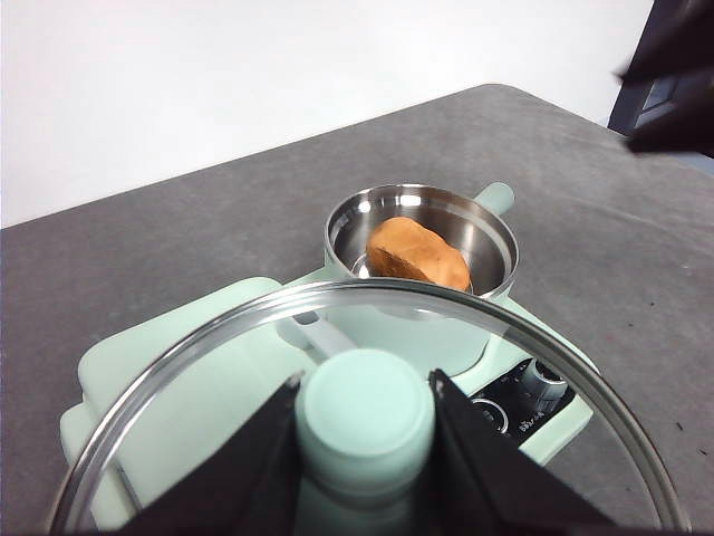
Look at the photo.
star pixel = star not found
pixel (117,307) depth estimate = 51.6 cm
